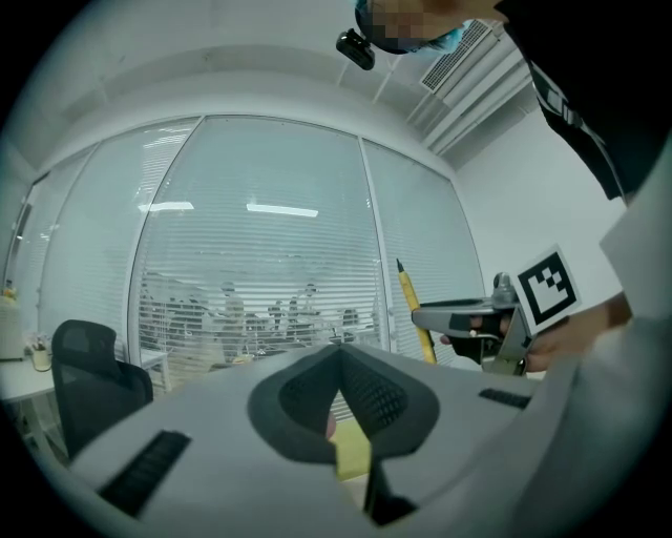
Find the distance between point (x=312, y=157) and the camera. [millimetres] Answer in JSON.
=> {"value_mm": 744}
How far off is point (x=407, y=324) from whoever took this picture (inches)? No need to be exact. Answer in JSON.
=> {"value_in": 27}
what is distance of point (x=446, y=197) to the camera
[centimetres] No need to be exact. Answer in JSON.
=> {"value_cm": 114}
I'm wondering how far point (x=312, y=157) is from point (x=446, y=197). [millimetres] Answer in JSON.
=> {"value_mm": 1159}
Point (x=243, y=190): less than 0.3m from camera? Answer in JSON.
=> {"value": false}
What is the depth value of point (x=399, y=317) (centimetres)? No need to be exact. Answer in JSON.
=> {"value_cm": 68}
